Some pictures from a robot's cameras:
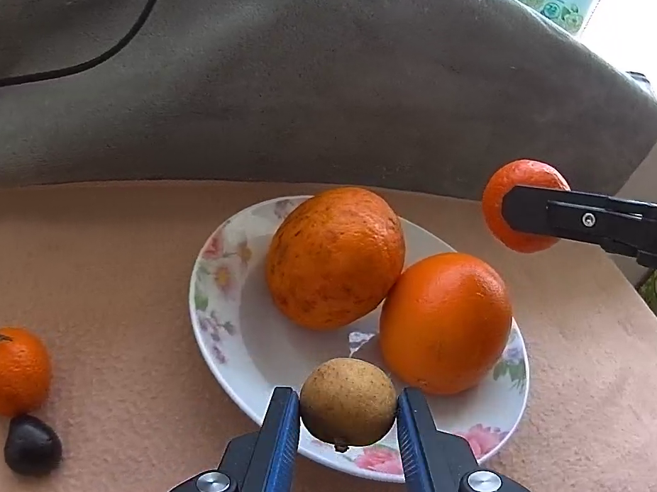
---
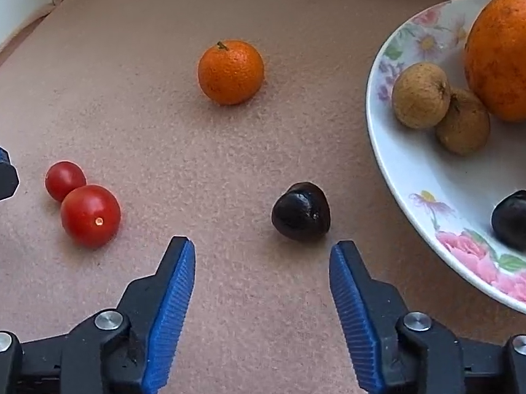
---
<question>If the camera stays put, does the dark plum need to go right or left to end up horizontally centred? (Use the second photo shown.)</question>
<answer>Left.</answer>
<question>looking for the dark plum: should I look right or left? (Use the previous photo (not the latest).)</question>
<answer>Left.</answer>
